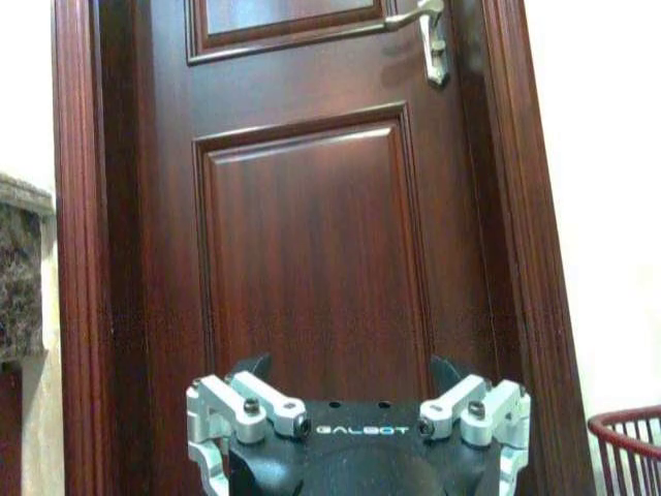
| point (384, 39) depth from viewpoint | 73.4 cm |
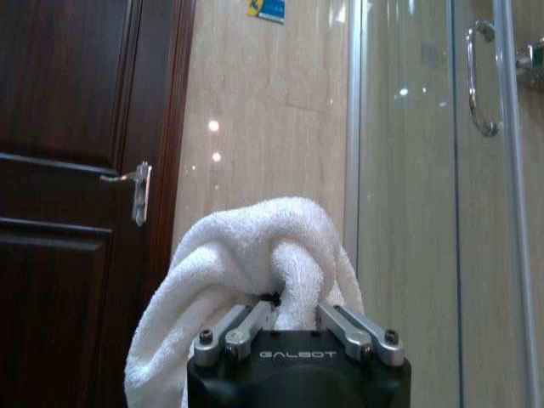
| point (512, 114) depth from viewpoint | 46.1 cm |
